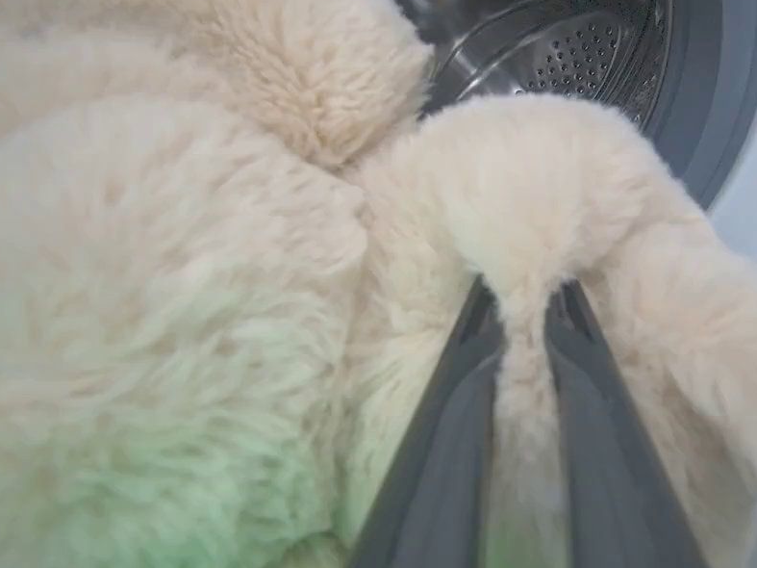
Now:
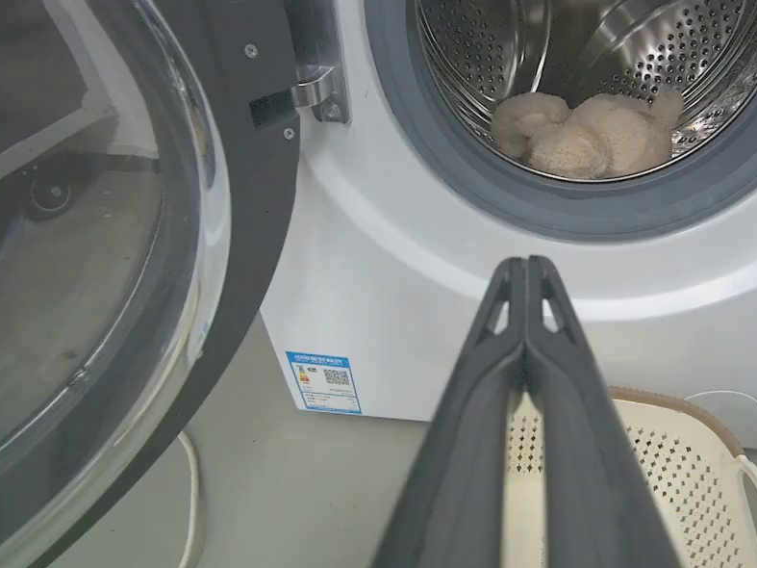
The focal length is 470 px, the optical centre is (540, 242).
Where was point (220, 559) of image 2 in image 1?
out of view
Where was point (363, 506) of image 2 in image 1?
out of view
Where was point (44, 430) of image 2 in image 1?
out of view
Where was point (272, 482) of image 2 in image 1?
out of view
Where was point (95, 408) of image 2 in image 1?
out of view
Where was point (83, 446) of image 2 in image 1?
out of view
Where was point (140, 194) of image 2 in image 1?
out of view
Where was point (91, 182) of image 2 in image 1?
out of view
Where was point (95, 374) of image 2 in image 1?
out of view
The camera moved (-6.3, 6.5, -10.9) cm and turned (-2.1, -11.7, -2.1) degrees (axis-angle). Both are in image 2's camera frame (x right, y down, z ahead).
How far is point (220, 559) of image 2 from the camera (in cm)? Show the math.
Same point in image 1: out of view, so can't triangulate
Depth by eye ~ 46.5 cm
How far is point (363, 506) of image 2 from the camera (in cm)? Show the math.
Same point in image 1: out of view, so can't triangulate
Depth by eye ~ 51.9 cm
